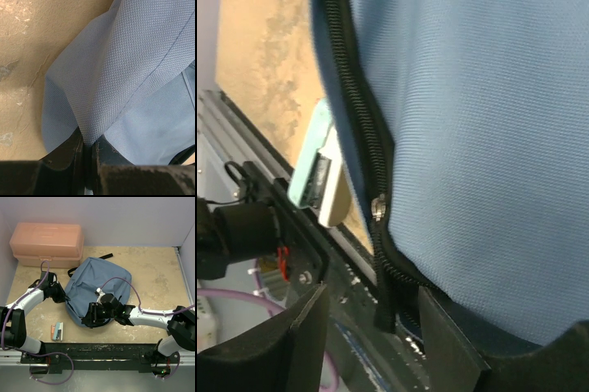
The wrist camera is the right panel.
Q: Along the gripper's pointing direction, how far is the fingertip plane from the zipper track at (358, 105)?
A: 2.4 inches.
